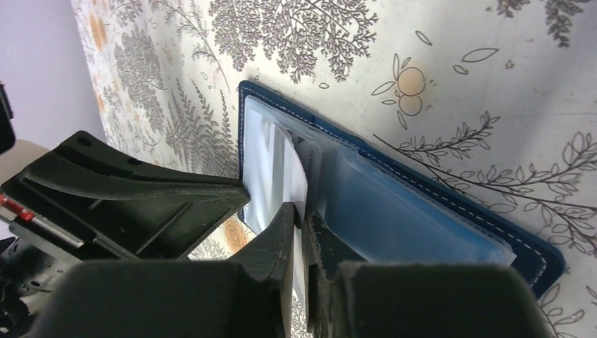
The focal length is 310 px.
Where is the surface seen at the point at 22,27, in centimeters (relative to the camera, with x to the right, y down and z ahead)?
(-43.3, -22.6, 46.8)

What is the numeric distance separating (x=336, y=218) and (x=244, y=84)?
0.304 feet

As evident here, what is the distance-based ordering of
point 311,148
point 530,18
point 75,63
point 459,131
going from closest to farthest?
point 530,18
point 459,131
point 311,148
point 75,63

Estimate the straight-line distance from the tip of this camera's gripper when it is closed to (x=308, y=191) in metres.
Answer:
0.011

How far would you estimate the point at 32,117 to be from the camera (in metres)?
0.525

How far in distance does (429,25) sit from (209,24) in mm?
143

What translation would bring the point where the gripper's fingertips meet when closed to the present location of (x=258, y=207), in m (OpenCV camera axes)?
(-0.026, 0.003, 0.039)

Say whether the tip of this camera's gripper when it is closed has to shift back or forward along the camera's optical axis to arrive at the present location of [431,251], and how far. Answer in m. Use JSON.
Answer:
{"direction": "back", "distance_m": 0.035}

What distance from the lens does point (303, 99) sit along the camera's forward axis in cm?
14.5

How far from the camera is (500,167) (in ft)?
0.298

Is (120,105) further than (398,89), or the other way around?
(120,105)

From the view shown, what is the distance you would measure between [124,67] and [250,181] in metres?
0.265

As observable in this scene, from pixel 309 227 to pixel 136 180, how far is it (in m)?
0.133

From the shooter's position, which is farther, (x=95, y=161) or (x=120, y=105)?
(x=120, y=105)

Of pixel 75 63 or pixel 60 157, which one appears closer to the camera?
pixel 60 157

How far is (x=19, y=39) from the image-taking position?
47.3 cm

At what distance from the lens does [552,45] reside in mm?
74

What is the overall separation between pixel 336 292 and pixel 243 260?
47mm

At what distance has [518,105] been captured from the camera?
0.083 metres

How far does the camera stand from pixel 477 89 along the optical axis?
0.089 metres

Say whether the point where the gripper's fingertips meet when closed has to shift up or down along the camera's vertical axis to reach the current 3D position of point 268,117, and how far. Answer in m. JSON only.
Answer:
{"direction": "up", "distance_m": 0.046}

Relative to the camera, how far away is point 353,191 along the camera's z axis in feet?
0.445

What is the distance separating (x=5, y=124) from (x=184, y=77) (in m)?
0.112

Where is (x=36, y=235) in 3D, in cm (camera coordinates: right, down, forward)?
(-15.0, 3.6, 17.0)

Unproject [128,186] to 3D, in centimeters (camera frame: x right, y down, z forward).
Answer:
(-10.4, 0.9, 18.1)

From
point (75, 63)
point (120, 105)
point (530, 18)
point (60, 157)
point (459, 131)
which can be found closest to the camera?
point (530, 18)

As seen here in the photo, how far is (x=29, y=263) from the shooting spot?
0.650 ft
